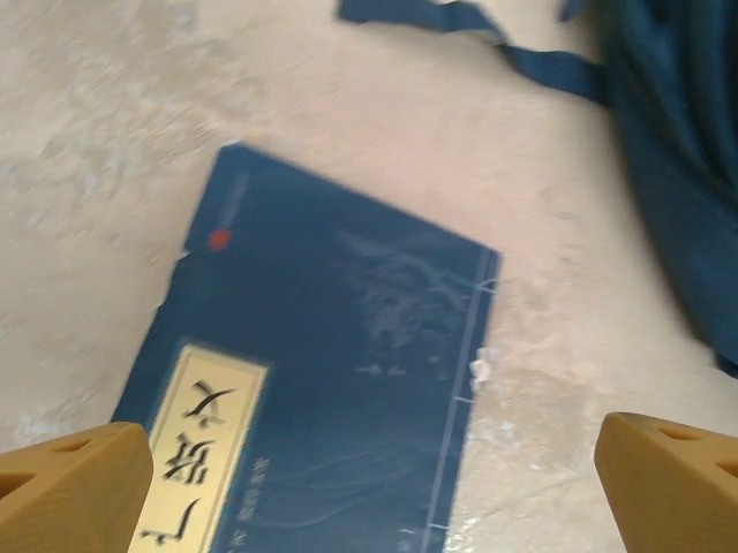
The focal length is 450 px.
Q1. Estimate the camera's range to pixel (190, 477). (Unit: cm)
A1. 15.1 centimetres.

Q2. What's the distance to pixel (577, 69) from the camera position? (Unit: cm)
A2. 24.8 centimetres.

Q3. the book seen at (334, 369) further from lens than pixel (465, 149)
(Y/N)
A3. N.

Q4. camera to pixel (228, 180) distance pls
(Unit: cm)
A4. 17.5 centimetres.

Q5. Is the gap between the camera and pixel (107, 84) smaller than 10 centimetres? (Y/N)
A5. N.

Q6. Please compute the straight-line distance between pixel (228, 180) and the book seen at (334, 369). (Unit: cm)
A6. 8.4 centimetres.

